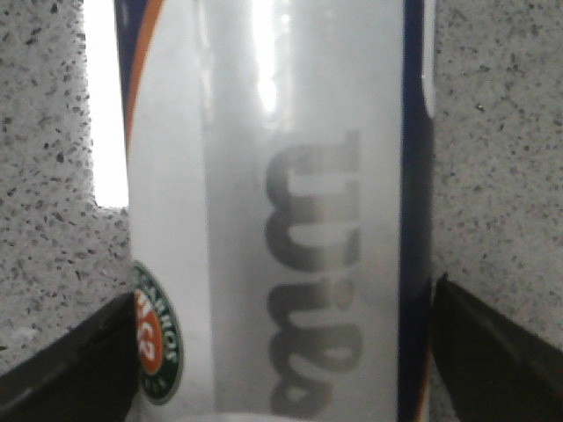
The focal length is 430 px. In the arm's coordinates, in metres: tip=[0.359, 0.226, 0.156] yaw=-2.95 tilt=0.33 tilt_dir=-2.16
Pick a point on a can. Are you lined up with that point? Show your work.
Can: pixel (278, 120)
Where the gripper would land: (289, 319)
Error right in the picture ≈ -0.010 m
Error up in the picture ≈ 0.051 m
Picture right, in the arm's axes = (cos(yaw), sin(yaw)) = (cos(-2.95), sin(-2.95)) = (-0.982, -0.190)
Picture up, in the arm's axes = (-sin(yaw), cos(yaw)) = (0.190, -0.982)
Move = error right × picture right + error up × picture up = -0.010 × (-0.982, -0.190) + 0.051 × (0.190, -0.982) = (0.020, -0.048) m
Target = tip + move = (0.359, 0.226) + (0.020, -0.048) = (0.379, 0.178) m
Length of the move = √(0.020² + (-0.048)²) = 0.052 m
Lined up (within 0.02 m)? 0.052 ≥ 0.02, so no
